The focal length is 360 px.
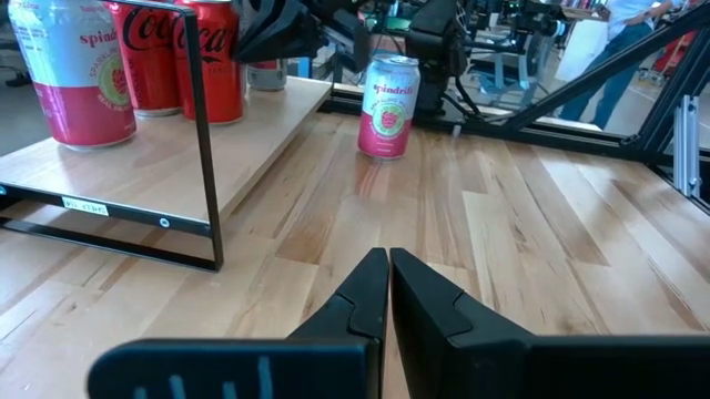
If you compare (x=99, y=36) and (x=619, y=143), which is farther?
(x=619, y=143)

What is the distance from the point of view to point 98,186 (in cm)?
27.0

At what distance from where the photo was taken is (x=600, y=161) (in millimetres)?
571

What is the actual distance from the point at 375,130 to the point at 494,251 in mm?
207

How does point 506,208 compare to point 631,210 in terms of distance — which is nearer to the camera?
point 506,208

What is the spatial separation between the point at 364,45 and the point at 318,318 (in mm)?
330

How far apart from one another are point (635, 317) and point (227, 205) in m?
0.333

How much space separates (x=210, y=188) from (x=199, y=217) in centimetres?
2.8

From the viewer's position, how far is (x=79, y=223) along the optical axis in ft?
0.972

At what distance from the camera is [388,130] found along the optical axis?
44.7 centimetres

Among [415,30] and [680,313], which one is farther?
[415,30]

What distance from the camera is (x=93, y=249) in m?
0.274

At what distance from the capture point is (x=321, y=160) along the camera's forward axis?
45.2cm

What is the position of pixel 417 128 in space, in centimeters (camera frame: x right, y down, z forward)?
(9.9, -12.3, 59.5)

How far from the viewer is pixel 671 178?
534 mm

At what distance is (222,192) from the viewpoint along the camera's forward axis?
0.936 feet

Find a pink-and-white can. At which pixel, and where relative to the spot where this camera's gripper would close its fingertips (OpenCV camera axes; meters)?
(388, 105), offset (0.027, -0.135, 0.321)

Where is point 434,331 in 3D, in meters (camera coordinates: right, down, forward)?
(0.014, 0.023, 0.064)

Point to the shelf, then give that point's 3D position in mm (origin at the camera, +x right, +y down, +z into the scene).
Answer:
(168, 166), at (-163, -31, 307)
